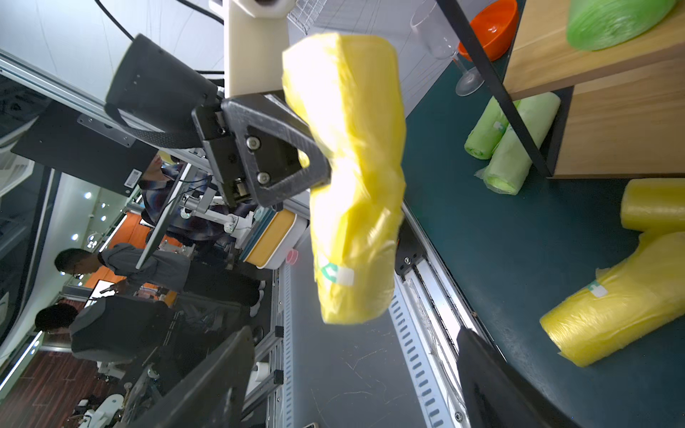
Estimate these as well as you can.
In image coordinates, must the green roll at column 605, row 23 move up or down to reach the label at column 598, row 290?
Down.
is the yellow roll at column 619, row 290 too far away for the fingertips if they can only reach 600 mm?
Nope.
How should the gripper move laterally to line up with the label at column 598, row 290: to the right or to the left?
Right.
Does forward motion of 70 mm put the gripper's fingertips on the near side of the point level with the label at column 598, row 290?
Yep.
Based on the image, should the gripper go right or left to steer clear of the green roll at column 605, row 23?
Left.
